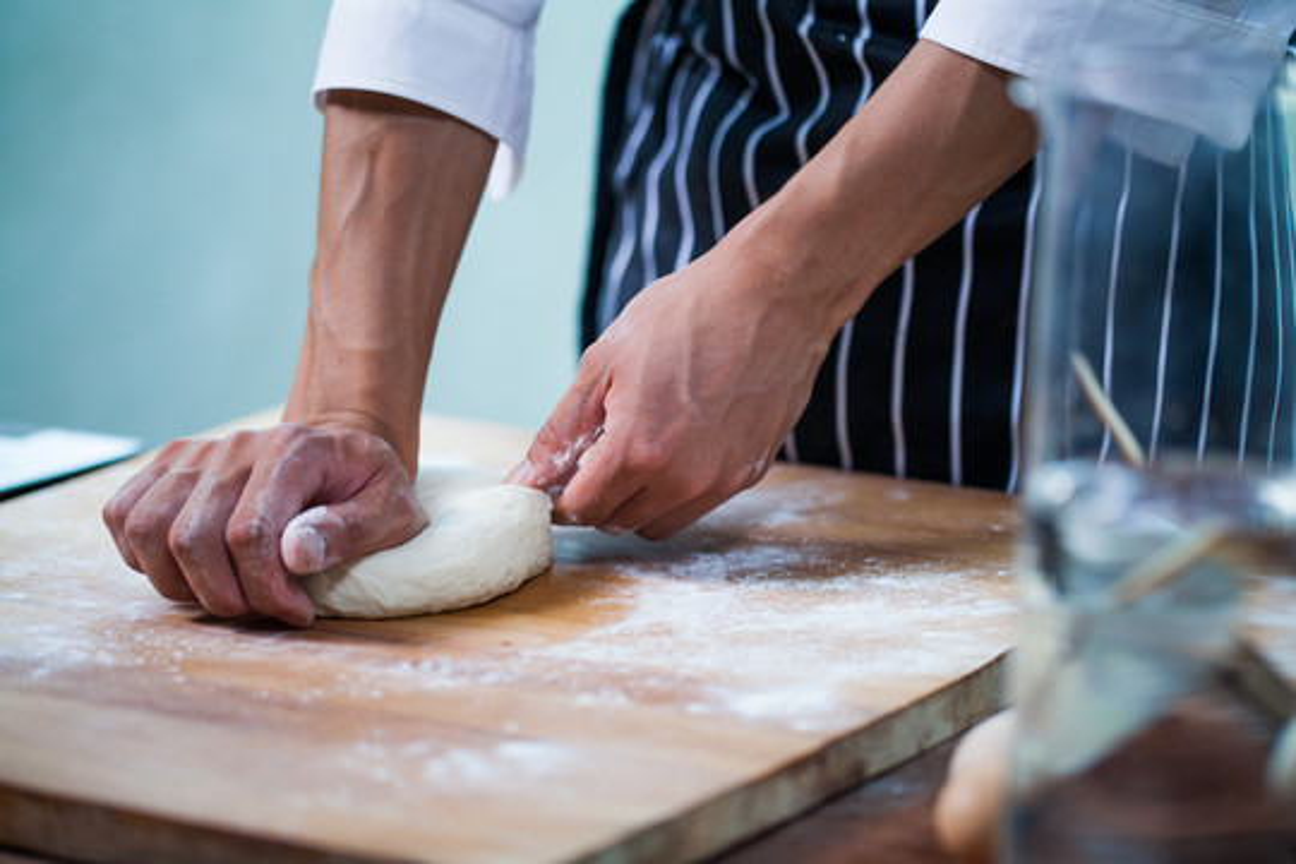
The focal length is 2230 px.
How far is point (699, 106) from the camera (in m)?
1.190
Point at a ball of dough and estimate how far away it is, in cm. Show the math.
Pixel: (445, 553)
Opposite edges: (315, 610), (548, 507)
Apparent size = √((548 − 315)² + (610 − 507)²) = 255 px
Actual size ≈ 10.5 cm
Distance = focal length × actual size / apparent size = 2230 × 10.5 / 255 = 91.8 cm
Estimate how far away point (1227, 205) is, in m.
0.719
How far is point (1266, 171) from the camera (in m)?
0.761
